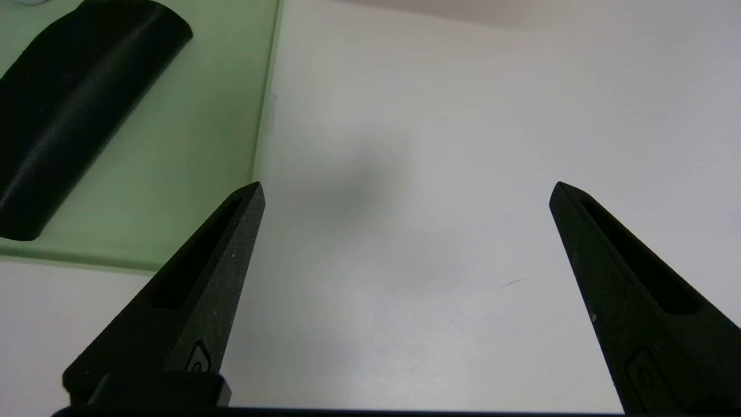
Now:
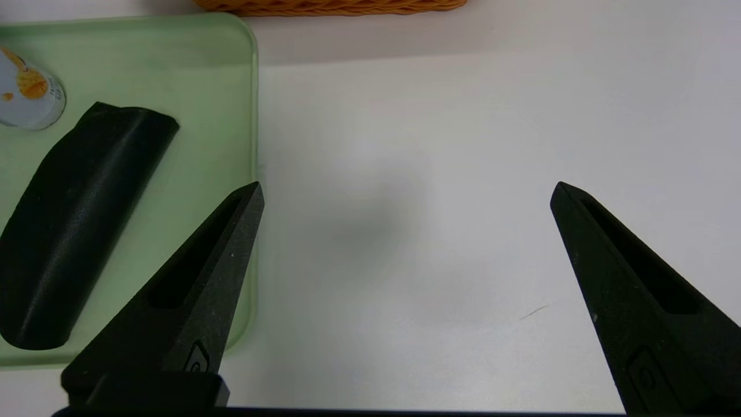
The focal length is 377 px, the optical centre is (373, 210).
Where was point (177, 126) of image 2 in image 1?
[190, 34]
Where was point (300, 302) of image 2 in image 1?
[291, 238]
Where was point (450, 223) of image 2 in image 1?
[449, 188]
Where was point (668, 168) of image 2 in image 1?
[653, 175]
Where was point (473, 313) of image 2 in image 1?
[456, 276]
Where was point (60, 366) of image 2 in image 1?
[28, 260]
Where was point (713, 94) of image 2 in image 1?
[704, 116]
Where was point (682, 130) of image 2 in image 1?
[672, 143]
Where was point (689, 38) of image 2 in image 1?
[696, 60]
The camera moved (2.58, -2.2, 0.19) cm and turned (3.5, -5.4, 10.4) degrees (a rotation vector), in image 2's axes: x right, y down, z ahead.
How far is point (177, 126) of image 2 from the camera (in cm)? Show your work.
In image 1: (190, 34)
Lens distortion: small
Corrected for the turn = (190, 34) rotated by (-3.5, 5.4, -10.4) degrees = (211, 98)
Shift in x = 211 - 177 = 34 px
Pixels from centre = 211 - 373 = -162 px
Depth = (focal length × move right - pixels from centre × move ahead) / shift = (377 × 2.58 - (-162) × 0.19) / 34 = (972.66 - (-30.78)) / 34 = 1003.44 / 34 = 29.5 cm
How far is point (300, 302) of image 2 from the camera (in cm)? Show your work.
In image 1: (291, 238)
Lens distortion: small
Corrected for the turn = (291, 238) rotated by (-3.5, 5.4, -10.4) degrees = (335, 272)
Shift in x = 335 - 300 = 35 px
Pixels from centre = 335 - 373 = -38 px
Depth = (focal length × move right - pixels from centre × move ahead) / shift = (377 × 2.58 - (-38) × 0.19) / 35 = (972.66 - (-7.22)) / 35 = 979.88 / 35 = 28.0 cm
